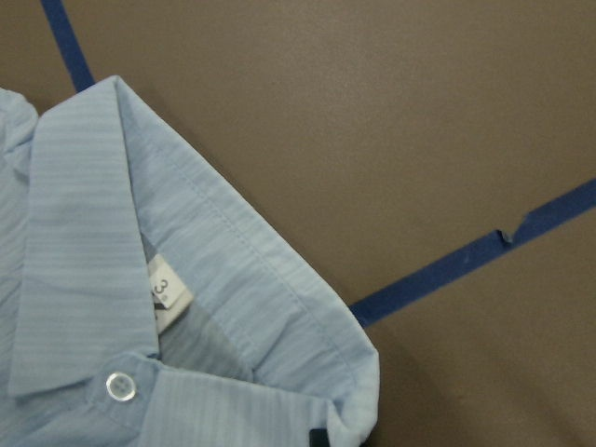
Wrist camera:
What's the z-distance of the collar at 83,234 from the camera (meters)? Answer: It's 0.18 m away.
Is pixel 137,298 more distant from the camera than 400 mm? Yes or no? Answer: no
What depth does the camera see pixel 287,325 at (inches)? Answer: About 6 in.
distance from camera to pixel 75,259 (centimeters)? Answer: Around 18 cm.
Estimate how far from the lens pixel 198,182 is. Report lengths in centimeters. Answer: That's 18 cm.
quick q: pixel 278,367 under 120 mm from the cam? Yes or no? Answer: no
